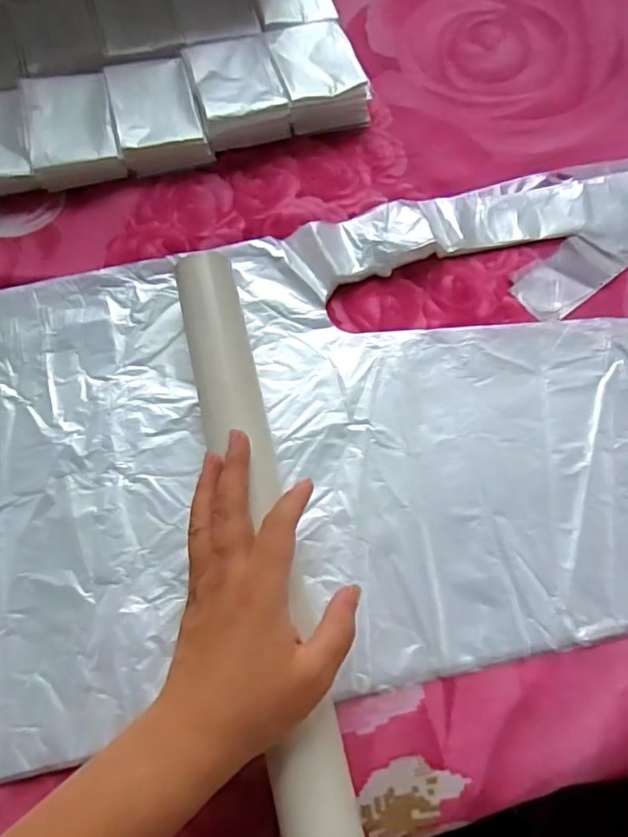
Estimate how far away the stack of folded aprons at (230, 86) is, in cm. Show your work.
Opposite edges: (226, 40), (257, 145)
Actual size ~ 8.6 cm
Size in the image = sqrt((257 - 226)**2 + (145 - 40)**2) = 109 px
Focal length ~ 570 px
Distance from the camera = focal length * actual size / size in the image = 570 * 8.6 / 109 = 45.0 cm
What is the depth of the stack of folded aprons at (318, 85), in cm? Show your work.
Opposite edges: (308, 23), (339, 129)
Actual size ~ 9.0 cm
Size in the image = sqrt((339 - 308)**2 + (129 - 23)**2) = 110 px
Distance from the camera = focal length * actual size / size in the image = 570 * 9.0 / 110 = 46.6 cm
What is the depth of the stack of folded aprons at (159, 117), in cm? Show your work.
Opposite edges: (145, 61), (171, 171)
Actual size ~ 8.7 cm
Size in the image = sqrt((171 - 145)**2 + (171 - 61)**2) = 113 px
Distance from the camera = focal length * actual size / size in the image = 570 * 8.7 / 113 = 43.9 cm
